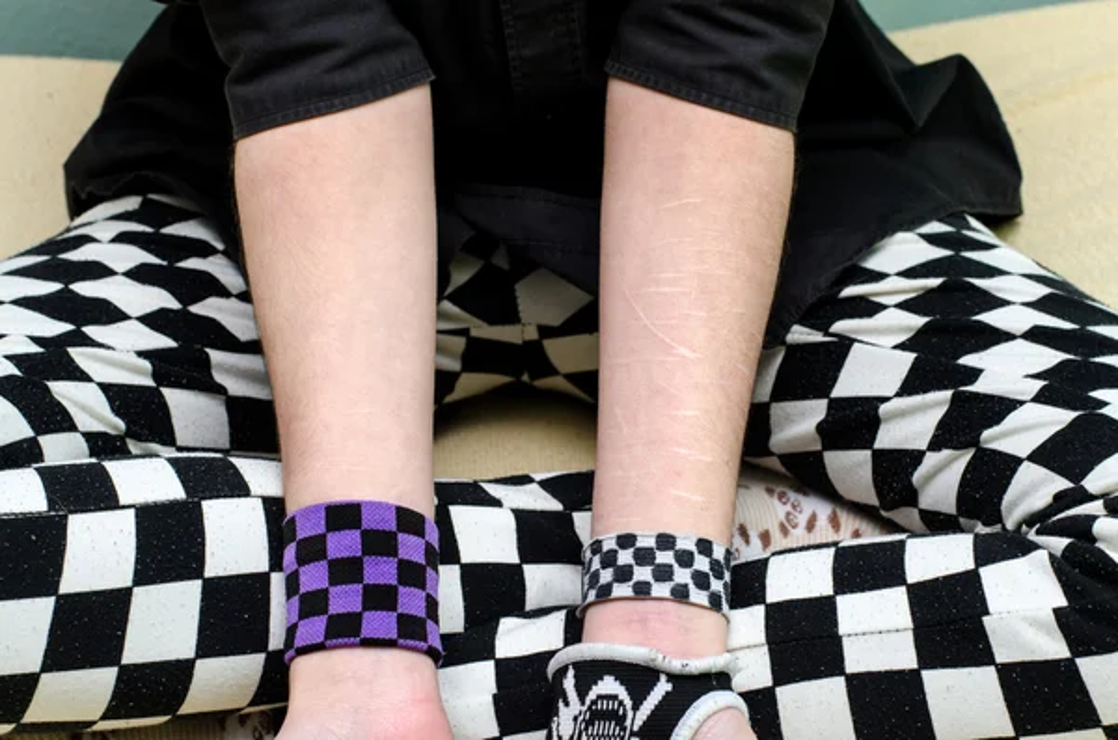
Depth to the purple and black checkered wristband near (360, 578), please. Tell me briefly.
Maybe 78.1 centimetres.
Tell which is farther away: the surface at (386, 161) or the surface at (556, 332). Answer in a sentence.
The surface at (556, 332) is further.
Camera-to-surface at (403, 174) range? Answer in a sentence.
It's roughly 85.3 centimetres from the lens.
